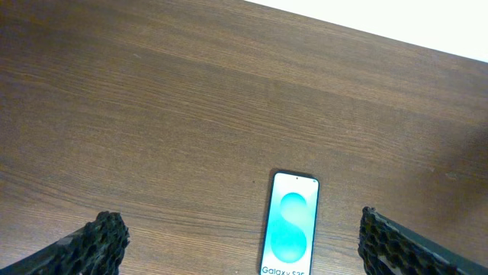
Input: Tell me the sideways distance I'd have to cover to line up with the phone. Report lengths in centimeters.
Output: right: 7.4 cm
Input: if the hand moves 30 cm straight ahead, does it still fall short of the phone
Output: no
